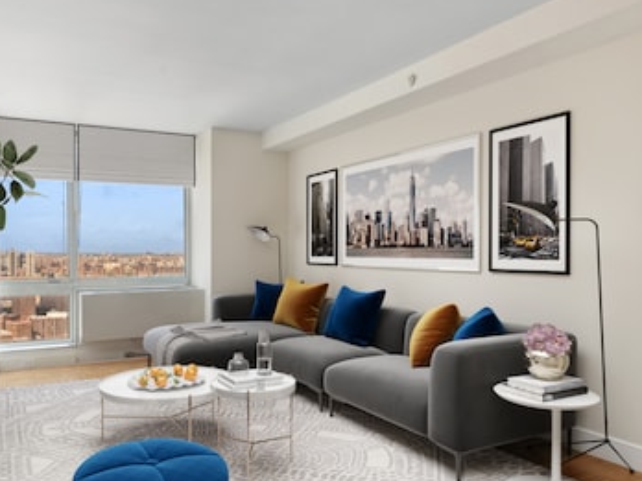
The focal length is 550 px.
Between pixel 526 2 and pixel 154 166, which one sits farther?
pixel 154 166

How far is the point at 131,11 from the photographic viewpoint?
318 centimetres

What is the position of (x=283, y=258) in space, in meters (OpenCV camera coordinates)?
(-0.47, 0.22, 6.55)

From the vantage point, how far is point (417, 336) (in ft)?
12.1

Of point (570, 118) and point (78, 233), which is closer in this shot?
point (570, 118)

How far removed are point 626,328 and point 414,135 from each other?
226 centimetres

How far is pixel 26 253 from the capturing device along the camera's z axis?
570 cm

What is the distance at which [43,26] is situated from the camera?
334cm

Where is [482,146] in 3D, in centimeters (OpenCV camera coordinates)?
(115, -68, 413)

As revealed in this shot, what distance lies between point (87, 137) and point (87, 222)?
3.09ft

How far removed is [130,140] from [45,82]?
5.72 ft

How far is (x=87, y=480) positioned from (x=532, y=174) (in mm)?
3152

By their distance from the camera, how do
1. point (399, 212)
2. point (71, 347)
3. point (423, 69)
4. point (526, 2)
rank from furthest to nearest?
point (71, 347) > point (399, 212) > point (423, 69) > point (526, 2)

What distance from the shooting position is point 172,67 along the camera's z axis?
417cm

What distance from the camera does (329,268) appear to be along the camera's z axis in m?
5.85

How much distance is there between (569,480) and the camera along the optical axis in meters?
3.07

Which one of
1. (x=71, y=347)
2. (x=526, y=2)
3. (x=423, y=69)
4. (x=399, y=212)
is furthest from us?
(x=71, y=347)

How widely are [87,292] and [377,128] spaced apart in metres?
3.59

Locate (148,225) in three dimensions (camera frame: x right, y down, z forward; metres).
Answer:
(-2.07, -0.17, 6.44)

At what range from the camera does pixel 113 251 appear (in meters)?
6.21

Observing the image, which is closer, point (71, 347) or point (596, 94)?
point (596, 94)

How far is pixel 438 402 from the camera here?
119 inches

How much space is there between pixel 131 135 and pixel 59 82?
1.73 metres
